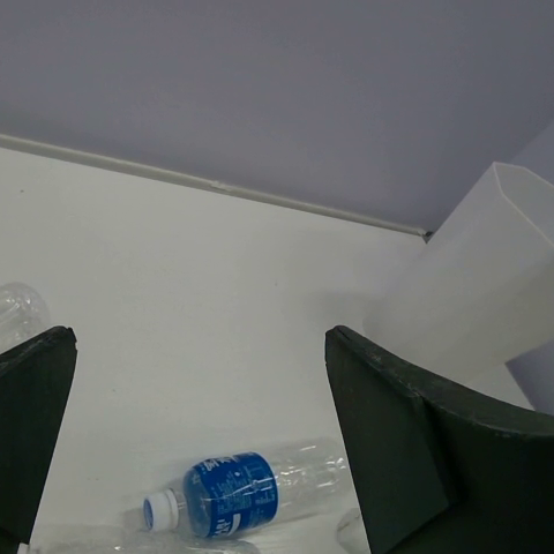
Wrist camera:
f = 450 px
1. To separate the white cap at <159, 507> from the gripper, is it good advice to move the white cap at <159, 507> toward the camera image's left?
Yes
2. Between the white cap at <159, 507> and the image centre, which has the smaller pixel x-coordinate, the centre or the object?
The object
